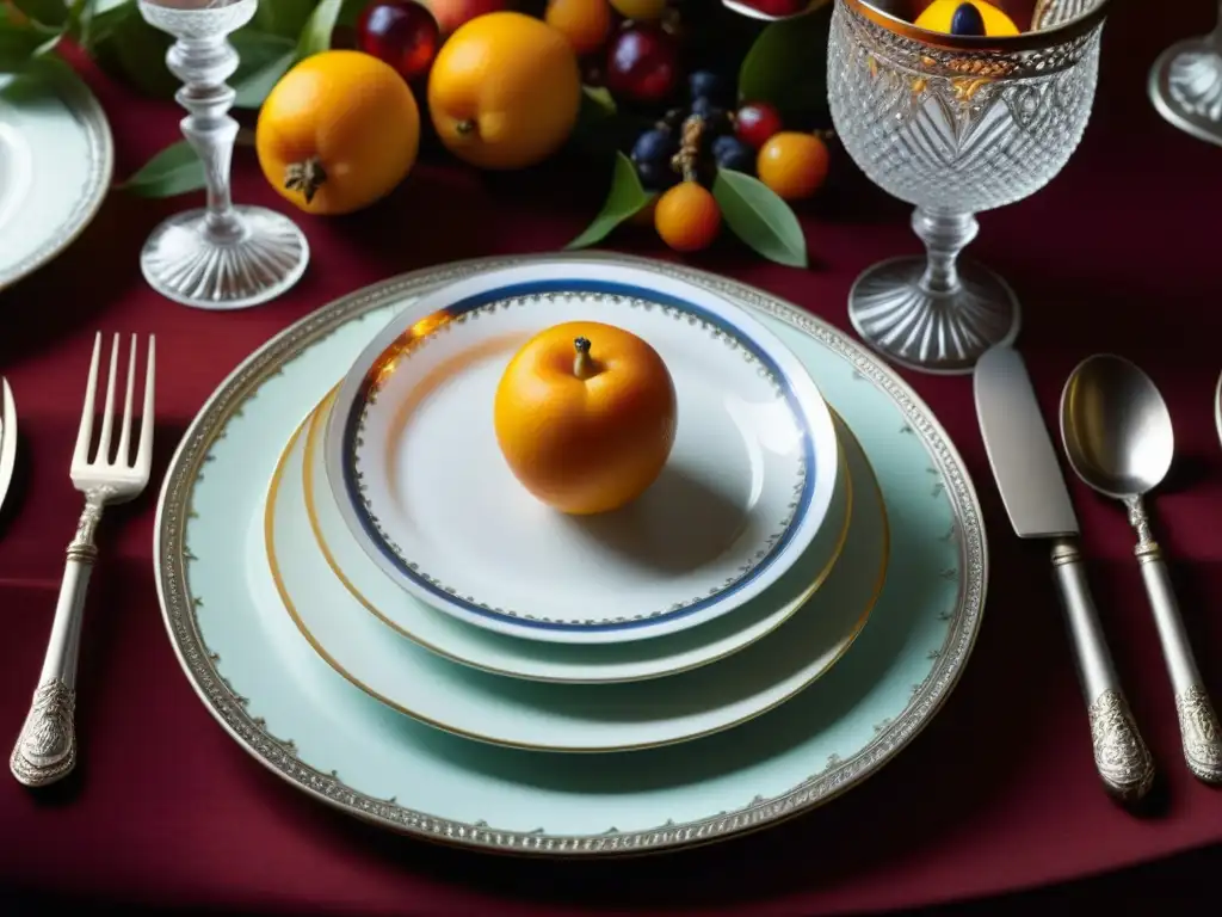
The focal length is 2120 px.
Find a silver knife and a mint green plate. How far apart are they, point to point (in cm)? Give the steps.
Silver knife: at (1060, 527), depth ≈ 82.8 cm
Mint green plate: at (557, 785), depth ≈ 72.7 cm
Gap in the image plane ≈ 21.1 cm
Depth gap = 82.8 - 72.7 = 10.1 cm
Total distance = √(gap in the image plane² + depth gap²) = √(21.1² + 10.1²) = 23.4 cm
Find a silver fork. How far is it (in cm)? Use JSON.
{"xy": [100, 491], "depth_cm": 82.9}
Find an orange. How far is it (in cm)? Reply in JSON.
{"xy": [586, 417], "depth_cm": 75.7}
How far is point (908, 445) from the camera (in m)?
0.84
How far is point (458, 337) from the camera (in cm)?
84.4
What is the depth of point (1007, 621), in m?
0.81
